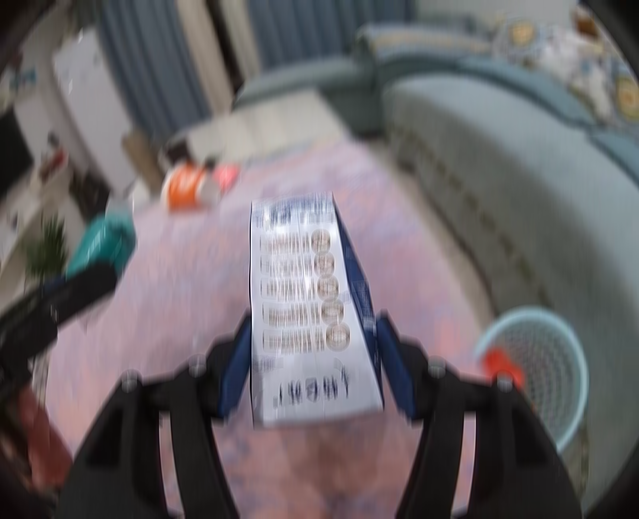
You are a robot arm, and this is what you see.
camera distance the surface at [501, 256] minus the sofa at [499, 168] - 8 cm.
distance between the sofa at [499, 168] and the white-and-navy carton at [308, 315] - 55 cm.
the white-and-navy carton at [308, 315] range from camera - 11 cm.
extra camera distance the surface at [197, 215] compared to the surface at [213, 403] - 33 cm.
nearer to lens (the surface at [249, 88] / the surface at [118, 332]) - The surface at [118, 332].
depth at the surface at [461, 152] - 54 cm.
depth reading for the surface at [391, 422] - 15 cm.
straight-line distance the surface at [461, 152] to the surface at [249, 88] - 124 cm.
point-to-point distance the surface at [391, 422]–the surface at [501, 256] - 53 cm.
